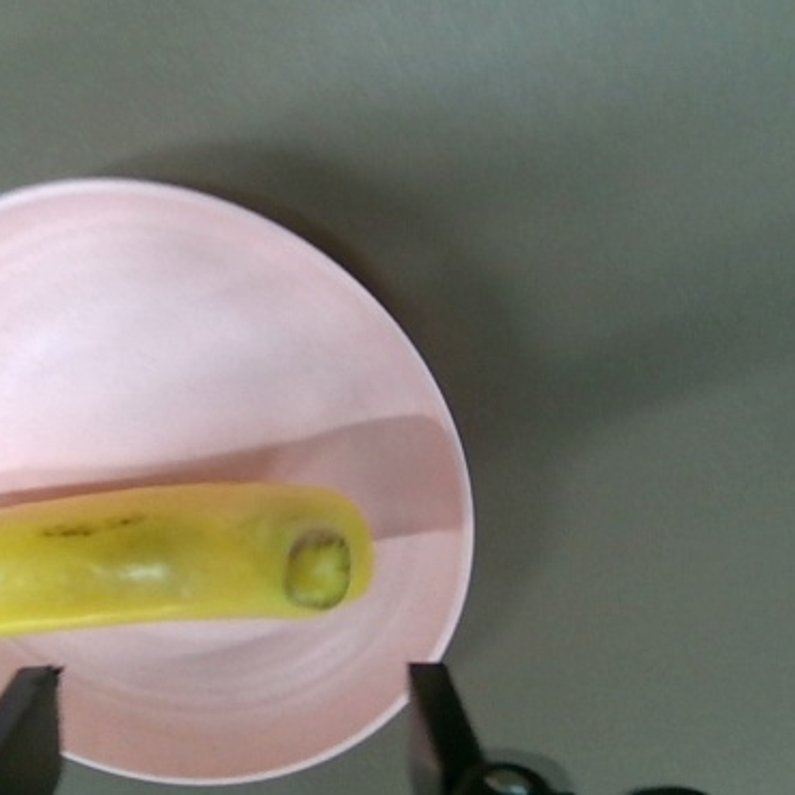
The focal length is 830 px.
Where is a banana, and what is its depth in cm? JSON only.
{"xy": [168, 551], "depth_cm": 21.7}
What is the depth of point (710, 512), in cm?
24.3
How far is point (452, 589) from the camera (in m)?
0.241
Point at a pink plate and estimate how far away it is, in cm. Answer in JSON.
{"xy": [82, 336], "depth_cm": 25.0}
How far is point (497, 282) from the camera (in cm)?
23.1
